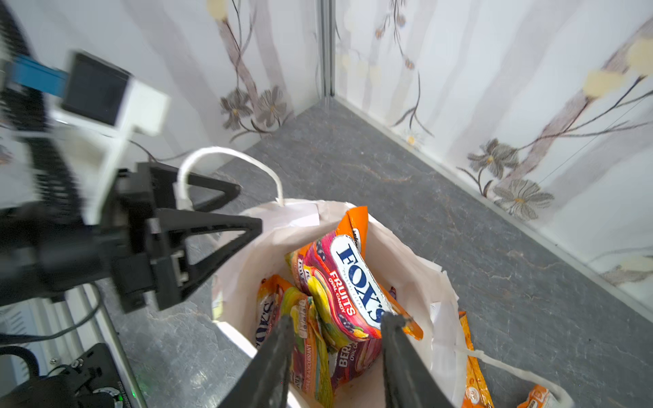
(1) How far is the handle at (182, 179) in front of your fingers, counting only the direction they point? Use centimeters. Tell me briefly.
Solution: Close to 14 cm.
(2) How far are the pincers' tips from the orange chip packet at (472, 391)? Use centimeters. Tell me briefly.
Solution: That's about 40 cm.
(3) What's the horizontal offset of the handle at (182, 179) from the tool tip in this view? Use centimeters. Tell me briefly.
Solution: Just about 14 cm to the left.
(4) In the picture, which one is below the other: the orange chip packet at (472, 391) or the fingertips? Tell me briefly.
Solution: The orange chip packet at (472, 391) appears below the fingertips in the picture.
